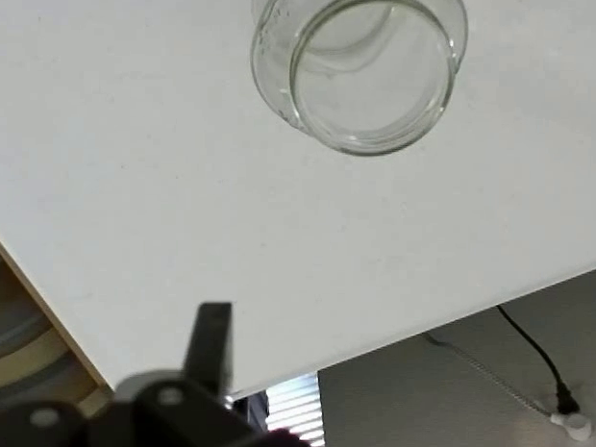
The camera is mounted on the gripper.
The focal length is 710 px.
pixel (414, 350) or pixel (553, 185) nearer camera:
Pixel (553, 185).
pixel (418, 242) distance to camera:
48.3 centimetres.
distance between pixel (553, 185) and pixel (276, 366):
23.9 centimetres.
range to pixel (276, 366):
53.4 centimetres.
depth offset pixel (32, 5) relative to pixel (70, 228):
-7.0 centimetres.
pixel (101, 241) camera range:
47.5 centimetres.
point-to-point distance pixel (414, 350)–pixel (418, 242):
50.7 centimetres.
